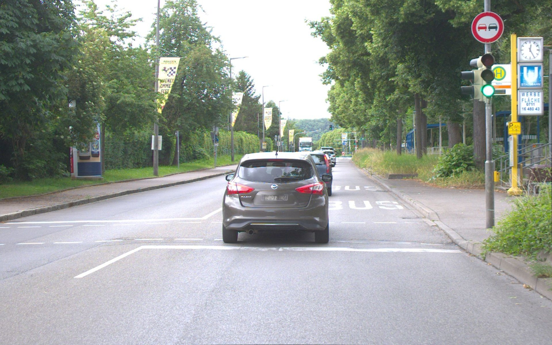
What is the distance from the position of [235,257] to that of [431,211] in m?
9.64

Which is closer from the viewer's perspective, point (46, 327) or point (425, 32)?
point (46, 327)

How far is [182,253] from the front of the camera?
1487cm

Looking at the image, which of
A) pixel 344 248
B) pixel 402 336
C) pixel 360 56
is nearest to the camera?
pixel 402 336

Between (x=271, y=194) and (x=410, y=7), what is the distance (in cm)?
1812

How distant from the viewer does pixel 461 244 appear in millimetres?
16856

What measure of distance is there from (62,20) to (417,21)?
11.9 m

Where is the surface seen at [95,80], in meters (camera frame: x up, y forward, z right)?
(3.60, 40.18, -7.30)

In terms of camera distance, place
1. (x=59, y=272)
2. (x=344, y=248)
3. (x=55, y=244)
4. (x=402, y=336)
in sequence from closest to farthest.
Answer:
1. (x=402, y=336)
2. (x=59, y=272)
3. (x=344, y=248)
4. (x=55, y=244)

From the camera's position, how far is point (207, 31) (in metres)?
75.5

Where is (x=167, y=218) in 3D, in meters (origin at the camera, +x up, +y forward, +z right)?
(-1.16, 23.02, -2.49)

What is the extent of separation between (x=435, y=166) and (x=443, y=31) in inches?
375

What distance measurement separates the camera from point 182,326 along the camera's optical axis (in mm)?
8826

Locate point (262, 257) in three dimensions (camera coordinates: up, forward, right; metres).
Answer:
(-1.29, 14.48, -0.18)

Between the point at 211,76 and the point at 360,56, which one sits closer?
the point at 360,56

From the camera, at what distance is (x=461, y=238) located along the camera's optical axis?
57.1ft

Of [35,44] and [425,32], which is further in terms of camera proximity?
[425,32]

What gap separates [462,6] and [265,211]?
57.6 ft

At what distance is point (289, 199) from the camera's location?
1531 centimetres

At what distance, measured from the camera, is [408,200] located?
1183 inches

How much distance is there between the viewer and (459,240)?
56.7ft

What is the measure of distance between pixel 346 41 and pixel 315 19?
2.11m

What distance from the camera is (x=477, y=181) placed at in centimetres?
3502
